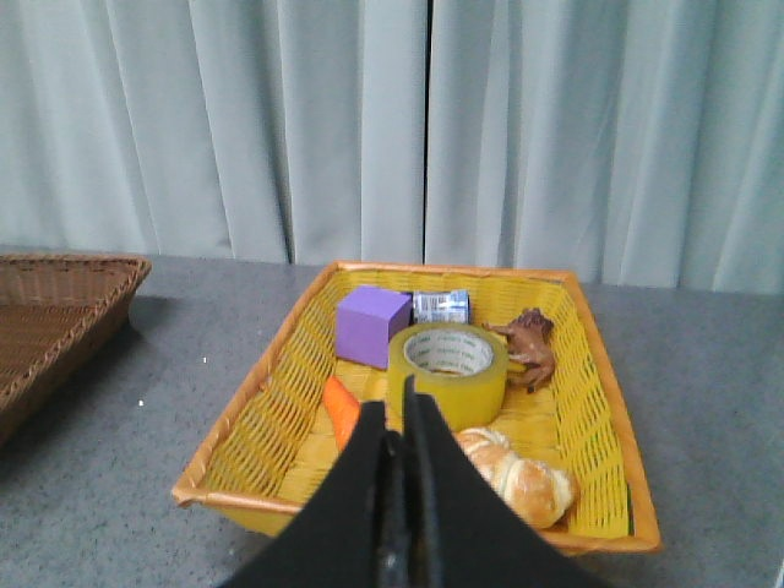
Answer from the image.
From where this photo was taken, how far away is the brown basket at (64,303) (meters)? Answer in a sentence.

The distance between the lens and the brown basket at (64,303) is 0.730 meters.

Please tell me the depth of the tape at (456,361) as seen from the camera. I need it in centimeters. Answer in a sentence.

The camera sees the tape at (456,361) at a depth of 59.1 centimeters.

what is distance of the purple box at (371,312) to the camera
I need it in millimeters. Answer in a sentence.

The purple box at (371,312) has a depth from the camera of 588 millimeters.

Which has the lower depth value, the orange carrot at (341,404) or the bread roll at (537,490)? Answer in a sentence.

In this photo, of the orange carrot at (341,404) and the bread roll at (537,490), the one closer to the camera is the bread roll.

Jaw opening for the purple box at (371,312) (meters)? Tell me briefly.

The purple box at (371,312) has a width of 0.060 meters.

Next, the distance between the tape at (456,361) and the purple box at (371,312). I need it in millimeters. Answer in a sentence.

The 3D distance between the tape at (456,361) and the purple box at (371,312) comes to 96 millimeters.

